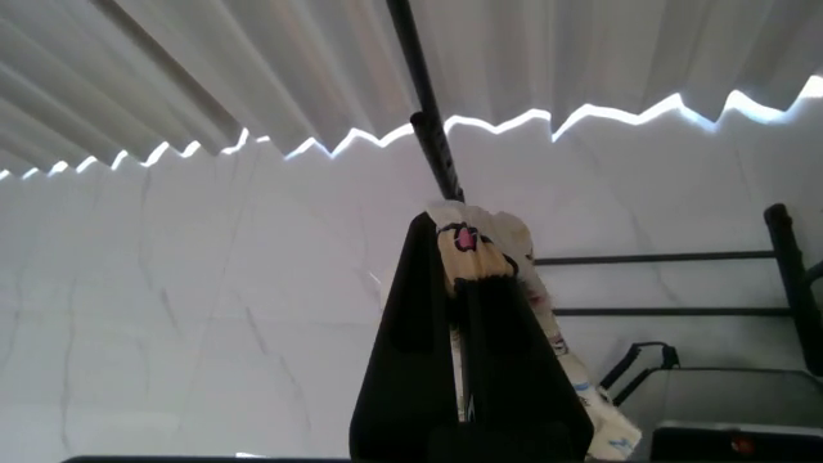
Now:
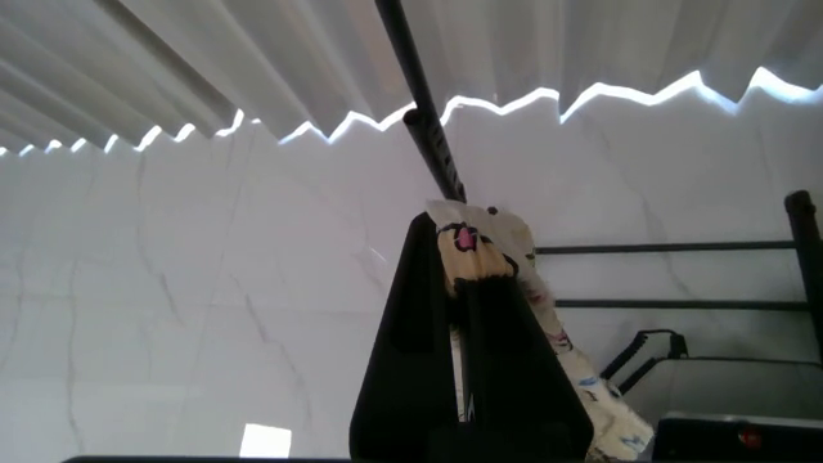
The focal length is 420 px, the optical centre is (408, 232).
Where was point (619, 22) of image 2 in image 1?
[604, 48]
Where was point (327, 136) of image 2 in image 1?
[330, 152]
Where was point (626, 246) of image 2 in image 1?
[617, 257]
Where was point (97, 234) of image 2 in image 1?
[98, 250]
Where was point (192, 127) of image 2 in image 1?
[198, 145]
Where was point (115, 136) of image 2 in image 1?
[123, 152]
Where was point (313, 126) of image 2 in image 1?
[316, 141]
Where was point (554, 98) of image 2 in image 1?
[546, 118]
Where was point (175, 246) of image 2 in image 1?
[177, 261]
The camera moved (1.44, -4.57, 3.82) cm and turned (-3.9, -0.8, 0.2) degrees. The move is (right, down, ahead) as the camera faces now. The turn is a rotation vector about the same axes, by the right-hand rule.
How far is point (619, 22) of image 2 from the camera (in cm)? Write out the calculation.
Match in image 1: (604, 48)
Lens distortion: small
Corrected for the turn = (604, 48) rotated by (3.9, 0.8, -0.2) degrees = (617, 11)
Disparity in y = 11 - 22 = -11 px
Pixels from centre = 11 - 232 = -221 px
Depth = (focal length × move down - pixels from centre × move ahead) / disparity = (420 × (-4.57) - (-221) × 3.82) / (-11) = (-1919.4 - (-844.22)) / (-11) = -1075.18 / (-11) = 97.7 cm
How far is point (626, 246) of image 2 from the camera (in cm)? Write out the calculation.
Match in image 1: (617, 257)
Lens distortion: small
Corrected for the turn = (617, 257) rotated by (3.9, 0.8, -0.2) degrees = (624, 228)
Disparity in y = 228 - 246 = -18 px
Pixels from centre = 228 - 232 = -4 px
Depth = (focal length × move down - pixels from centre × move ahead) / disparity = (420 × (-4.57) - (-4) × 3.82) / (-18) = (-1919.4 - (-15.28)) / (-18) = -1904.12 / (-18) = 105.8 cm
